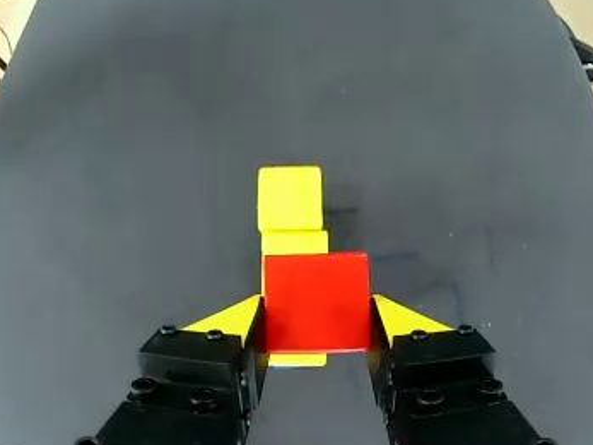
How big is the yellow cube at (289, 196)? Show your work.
Real size ~ 3.0 cm
Endpoints: (289, 166), (289, 230)
Apparent size = 230 - 166 = 64 px
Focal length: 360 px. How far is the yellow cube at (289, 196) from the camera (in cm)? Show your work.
Distance = focal length * real size / apparent size = 360 * 3.0 / 64 = 16.9 cm
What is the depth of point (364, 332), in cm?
10.3
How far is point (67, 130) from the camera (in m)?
0.270
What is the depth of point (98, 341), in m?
0.209
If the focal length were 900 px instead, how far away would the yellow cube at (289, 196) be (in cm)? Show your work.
Distance = focal length * real size / apparent size = 900 * 3.0 / 64 = 42.2 cm
